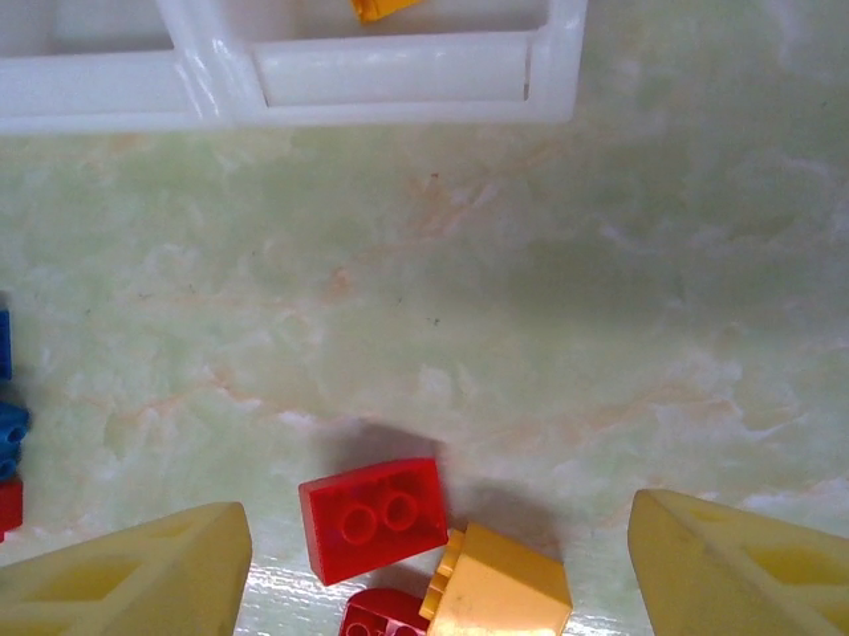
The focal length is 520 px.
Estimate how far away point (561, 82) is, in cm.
16.1
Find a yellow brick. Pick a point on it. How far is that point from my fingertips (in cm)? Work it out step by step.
Where the fingertips would meet: pixel (438, 520), depth ≈ 9.3 cm
Yellow brick: pixel (499, 596), depth ≈ 16.4 cm
Forward = object depth - fingertip depth = 16.4 - 9.3 = 7.1 cm
Right of the fingertips ≈ 2.1 cm
Down from the fingertips ≈ 5.3 cm
Straight-line distance = √(forward² + right² + down²) = √(7.1² + 2.1² + 5.3²) = 9.1 cm
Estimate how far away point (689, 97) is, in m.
0.190
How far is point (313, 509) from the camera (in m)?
0.176
